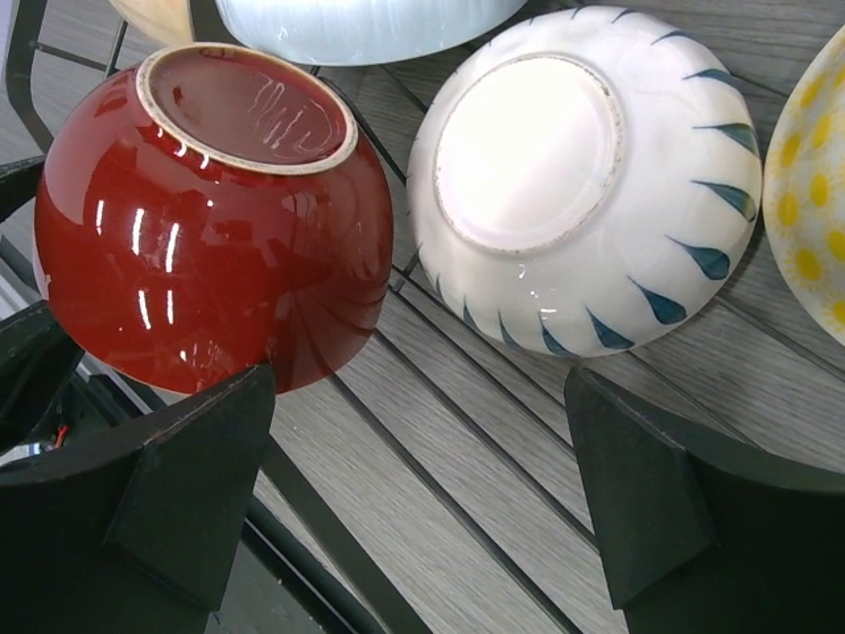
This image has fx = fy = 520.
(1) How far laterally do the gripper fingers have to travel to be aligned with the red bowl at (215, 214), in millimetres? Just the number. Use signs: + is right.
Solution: -49
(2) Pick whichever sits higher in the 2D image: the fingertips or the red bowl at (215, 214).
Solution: the red bowl at (215, 214)
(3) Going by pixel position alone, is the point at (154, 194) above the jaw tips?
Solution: yes
